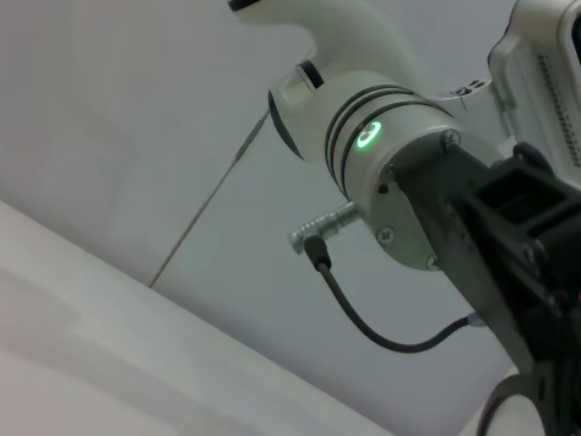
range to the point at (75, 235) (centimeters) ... 72.3
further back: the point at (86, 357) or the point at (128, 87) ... point at (128, 87)
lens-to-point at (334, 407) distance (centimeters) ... 76.0
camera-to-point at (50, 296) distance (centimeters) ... 58.7
